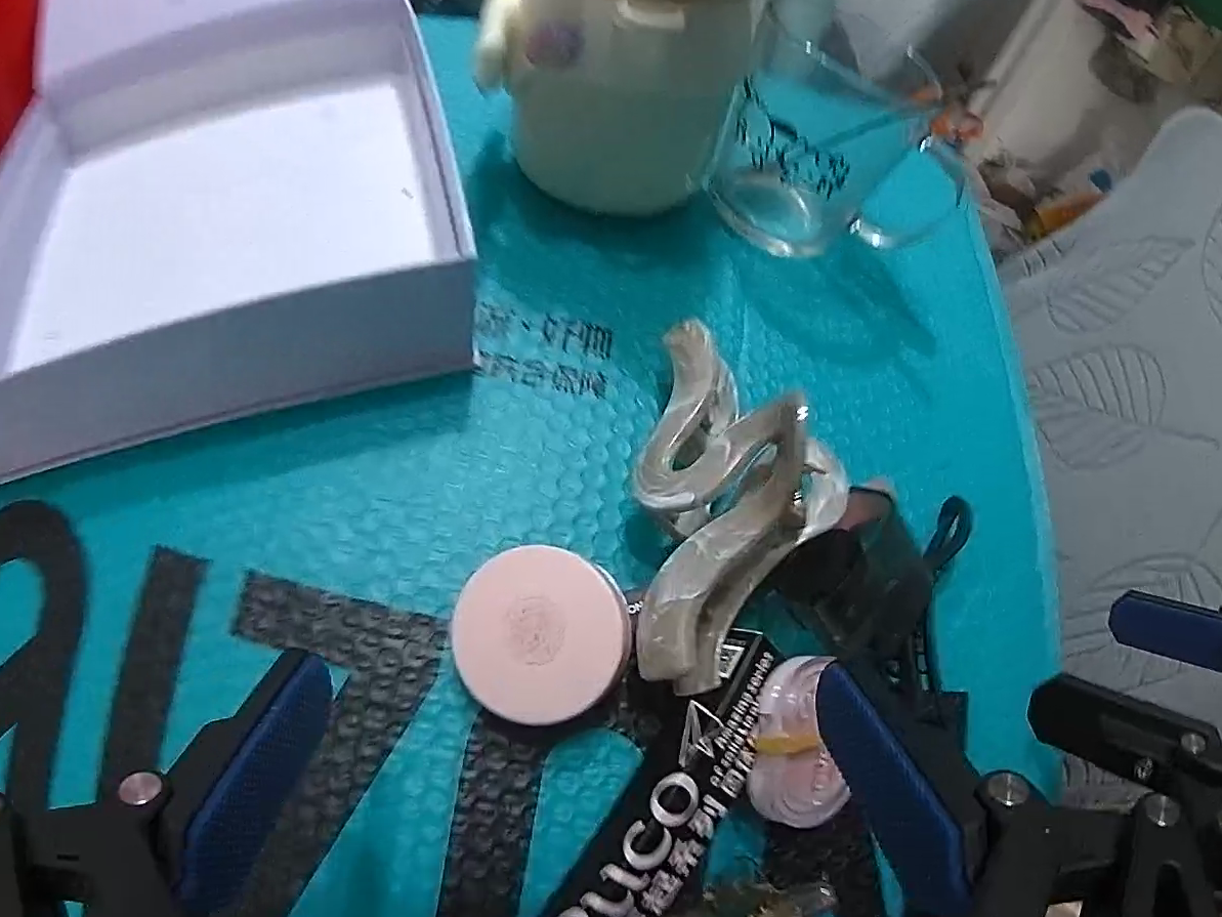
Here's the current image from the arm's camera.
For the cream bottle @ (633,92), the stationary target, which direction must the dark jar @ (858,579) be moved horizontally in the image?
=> Left.
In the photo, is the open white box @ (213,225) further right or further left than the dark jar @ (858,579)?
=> Left.
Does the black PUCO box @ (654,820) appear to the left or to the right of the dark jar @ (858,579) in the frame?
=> Left.
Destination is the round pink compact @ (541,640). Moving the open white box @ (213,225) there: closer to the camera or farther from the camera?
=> Closer.
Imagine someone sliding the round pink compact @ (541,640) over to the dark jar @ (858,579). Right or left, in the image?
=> Right.
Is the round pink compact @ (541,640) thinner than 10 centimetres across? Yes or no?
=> Yes.
